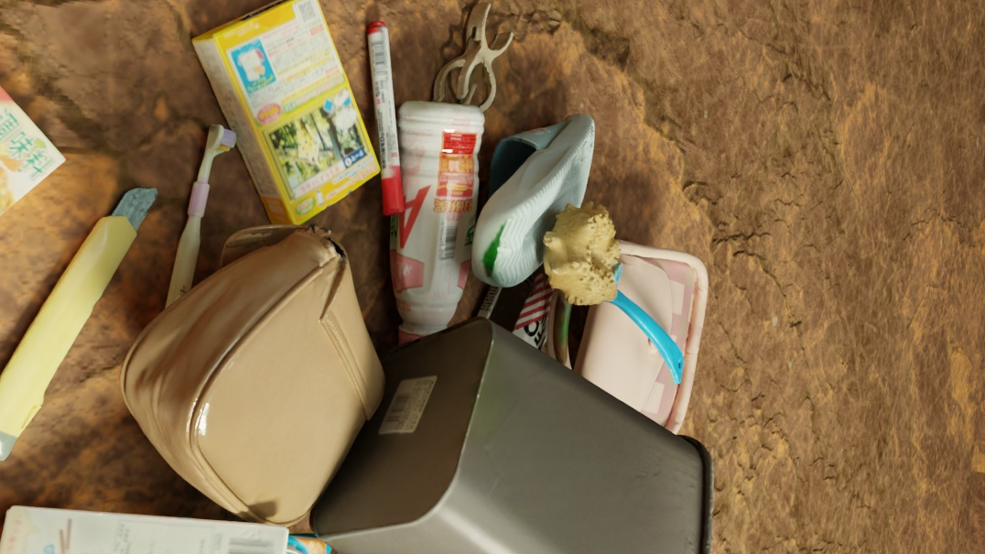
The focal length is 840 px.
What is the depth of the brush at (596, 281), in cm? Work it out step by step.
Edges: (584, 204), (679, 383)
Actual span across the view ≈ 17.3 cm
Span in pixels = √((679 − 584)² + (383 − 204)²) = 203 px
Distance from the camera = focal length × actual span / span in pixels = 840 × 17.3 / 203 = 71.6 cm
